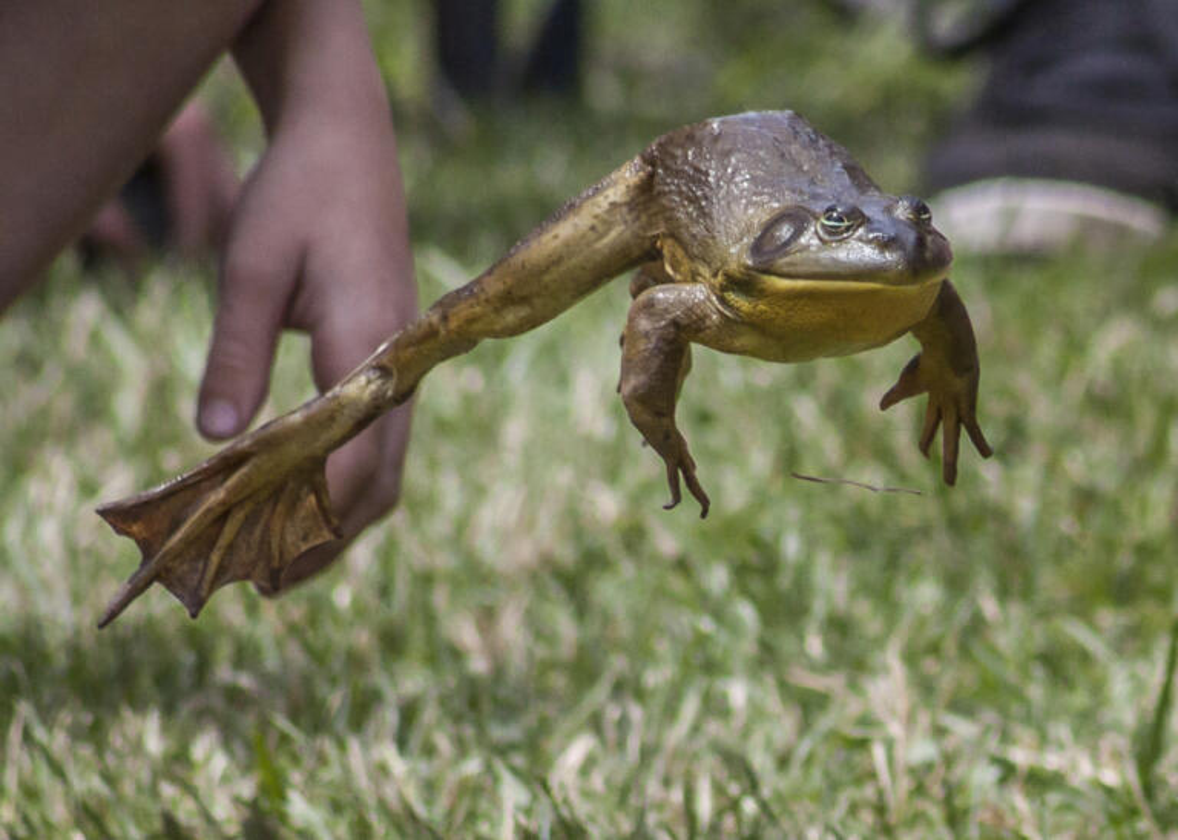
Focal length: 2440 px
Looking at the bullfrog, how wide is it, in meters? Tell me briefly.
Answer:
Best guess: 0.083 m.
Tell me the distance from the viewpoint to the bullfrog. Use meters. Tell me briefly.
Answer:
0.602 m.
